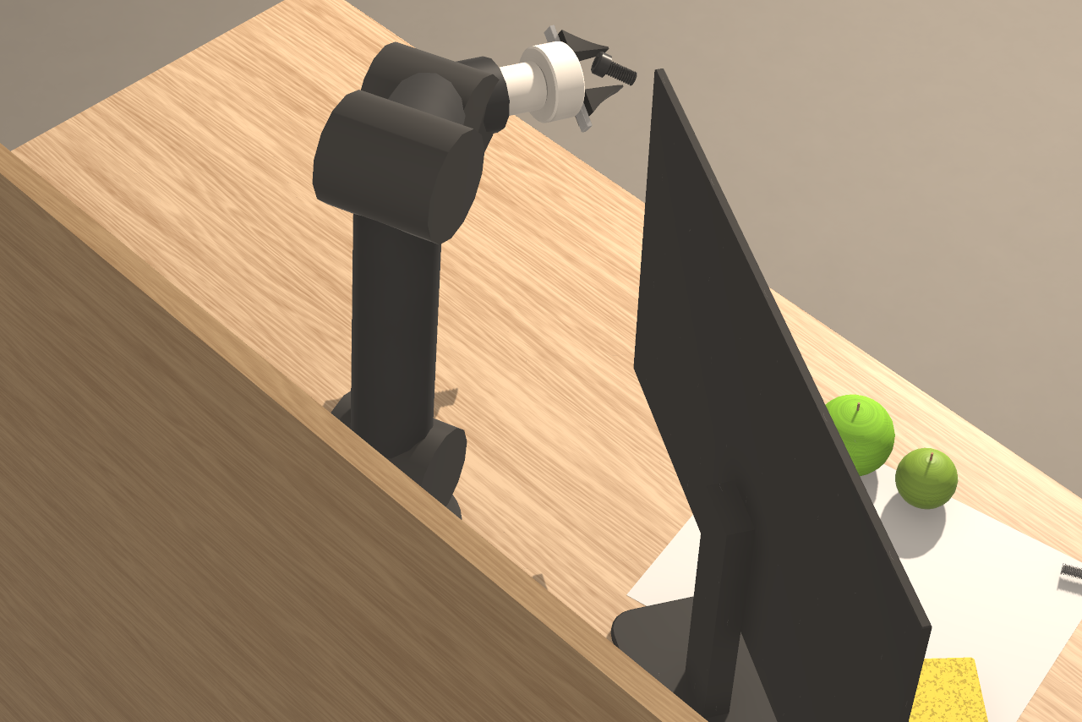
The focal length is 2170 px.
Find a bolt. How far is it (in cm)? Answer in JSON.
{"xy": [612, 68], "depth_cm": 226.2}
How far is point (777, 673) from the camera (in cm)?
182.6
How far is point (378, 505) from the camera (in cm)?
144.9
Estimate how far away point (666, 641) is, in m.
2.058
